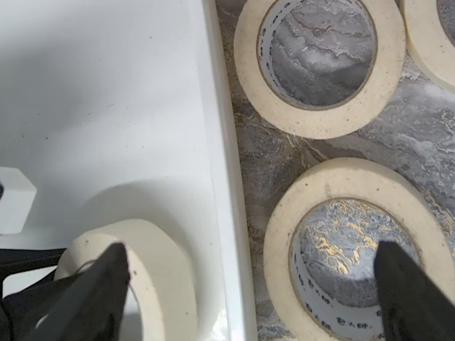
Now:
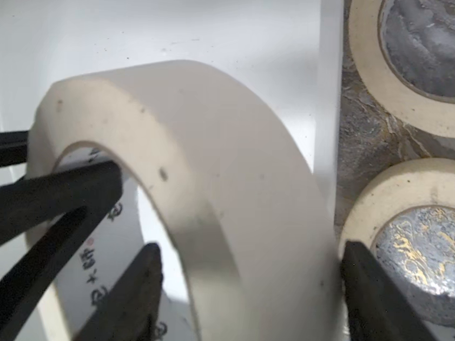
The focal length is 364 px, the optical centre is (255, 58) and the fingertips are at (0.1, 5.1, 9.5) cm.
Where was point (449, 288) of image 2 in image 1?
[366, 270]
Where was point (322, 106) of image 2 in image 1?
[212, 145]
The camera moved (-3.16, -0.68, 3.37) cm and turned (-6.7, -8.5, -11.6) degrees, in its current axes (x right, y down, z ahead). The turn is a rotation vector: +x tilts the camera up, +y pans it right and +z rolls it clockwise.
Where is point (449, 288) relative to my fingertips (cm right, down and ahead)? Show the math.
Match in image 1: (366, 270)
Lens distortion: small
Without the rotation = (366, 270) rotated by (6.7, 8.5, 11.6) degrees = (377, 248)
Shift in x = 377 - 449 = -72 px
Pixels from centre = 377 - 255 = 122 px
Depth = (focal length · move right - pixels from centre · move ahead) / shift = (364 · (-3.16) - 122 · 3.37) / (-72) = (-1150.24 - 411.14) / (-72) = -1561.38 / (-72) = 21.7 cm
Right of the camera ≈ 11.6 cm
Down from the camera ≈ 12.9 cm
From the fingertips = (right, down, depth) - fingertips = (11.6, 12.9, 21.7) - (0.1, 5.1, 9.5) = (11.5, 7.8, 12.2) cm
Would the fingertips close on that exact spot? no
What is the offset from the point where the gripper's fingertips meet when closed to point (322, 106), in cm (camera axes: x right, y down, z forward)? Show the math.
Match in image 1: (212, 145)
Lens distortion: small
Without the rotation = (212, 145) rotated by (6.7, 8.5, 11.6) degrees = (254, 96)
Shift in x = 254 - 322 = -68 px
Pixels from centre = 254 - 255 = -1 px
Depth = (focal length · move right - pixels from centre · move ahead) / shift = (364 · (-3.16) - (-1) · 3.37) / (-68) = (-1150.24 - (-3.37)) / (-68) = -1146.87 / (-68) = 16.9 cm
Right of the camera = (x - centre x) · depth / focal length = (322 - 255) · 16.9 / 364 = 3.1 cm
Down from the camera = (y - centre y) · depth / focal length = (106 - 58) · 16.9 / 364 = 2.2 cm
From the fingertips = (right, down, depth) - fingertips = (3.1, 2.2, 16.9) - (0.1, 5.1, 9.5) = (3.0, -2.9, 7.4) cm
Would the fingertips close on that exact spot? no
